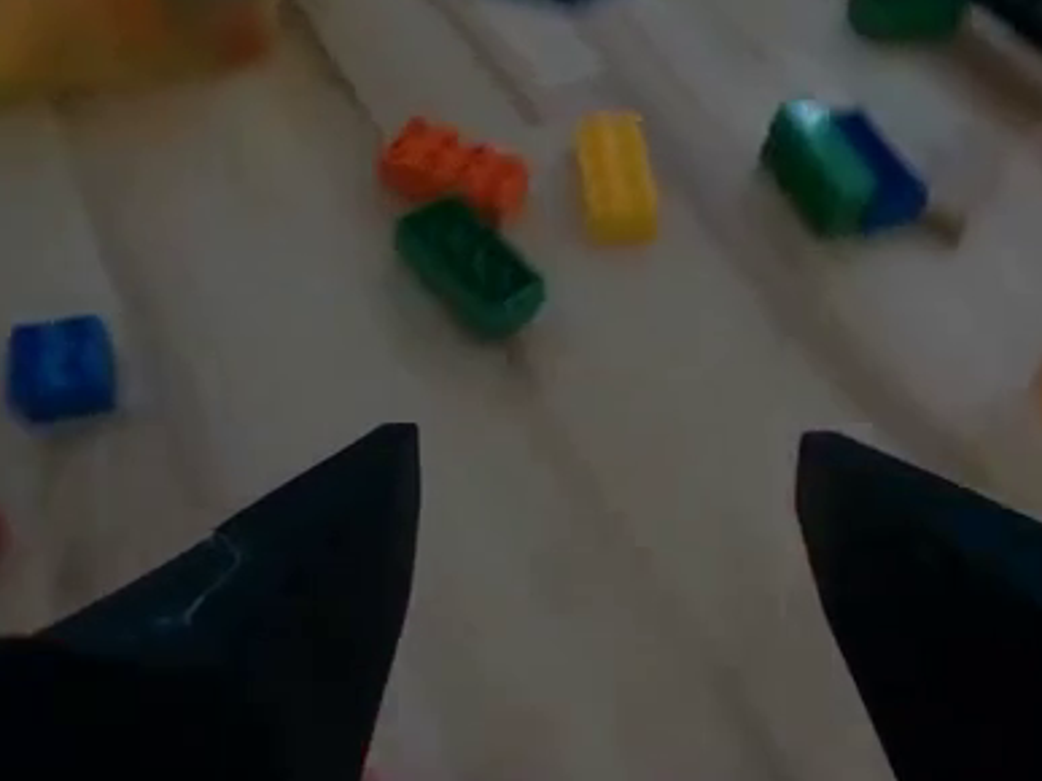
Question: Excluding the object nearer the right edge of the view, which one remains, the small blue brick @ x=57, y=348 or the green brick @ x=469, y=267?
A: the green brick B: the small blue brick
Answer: B: the small blue brick

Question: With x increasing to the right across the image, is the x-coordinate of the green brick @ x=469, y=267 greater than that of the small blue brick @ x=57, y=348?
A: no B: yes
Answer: B: yes

